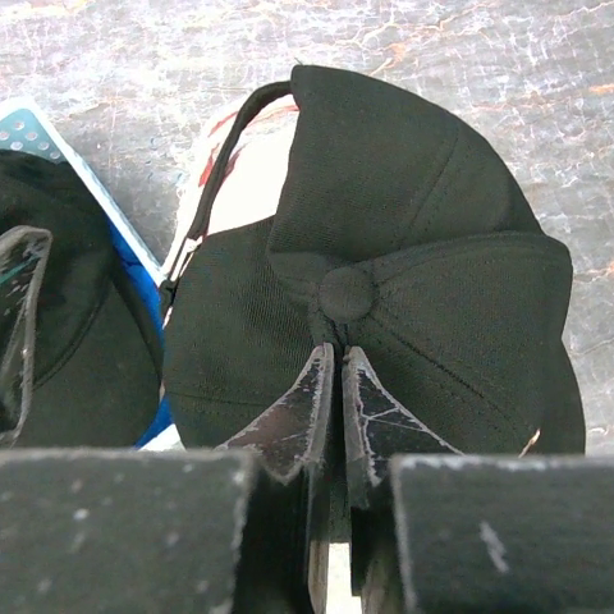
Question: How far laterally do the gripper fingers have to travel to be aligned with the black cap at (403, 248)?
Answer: 0.023 meters right

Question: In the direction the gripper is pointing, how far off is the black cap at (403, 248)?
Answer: 0.050 meters

